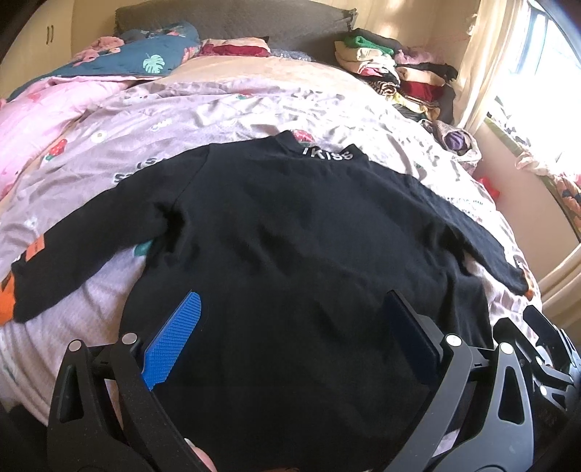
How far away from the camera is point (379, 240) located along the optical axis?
0.842 ft

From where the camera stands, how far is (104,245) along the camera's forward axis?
0.162 meters

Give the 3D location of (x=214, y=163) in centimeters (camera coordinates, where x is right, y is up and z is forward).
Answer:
(-9.8, 8.8, 27.0)

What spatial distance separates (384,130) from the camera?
1.765 ft

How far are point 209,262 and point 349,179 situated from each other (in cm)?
23.1

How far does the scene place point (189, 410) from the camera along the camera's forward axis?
4.40 inches

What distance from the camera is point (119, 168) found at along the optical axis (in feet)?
0.829

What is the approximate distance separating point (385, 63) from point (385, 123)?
44.35 inches

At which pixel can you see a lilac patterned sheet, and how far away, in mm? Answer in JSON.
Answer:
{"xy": [236, 105], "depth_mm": 447}

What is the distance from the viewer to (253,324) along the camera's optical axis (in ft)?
0.533

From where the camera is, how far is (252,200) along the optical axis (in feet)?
0.823

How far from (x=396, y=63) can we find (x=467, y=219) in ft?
5.099

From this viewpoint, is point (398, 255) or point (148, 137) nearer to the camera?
point (398, 255)

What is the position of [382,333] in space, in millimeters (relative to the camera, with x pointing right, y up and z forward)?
(83, -92, 175)

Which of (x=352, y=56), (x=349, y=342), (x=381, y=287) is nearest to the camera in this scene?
(x=349, y=342)

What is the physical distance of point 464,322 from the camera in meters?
0.189

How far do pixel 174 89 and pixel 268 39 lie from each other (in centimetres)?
148.2

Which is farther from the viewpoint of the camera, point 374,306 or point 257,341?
point 374,306
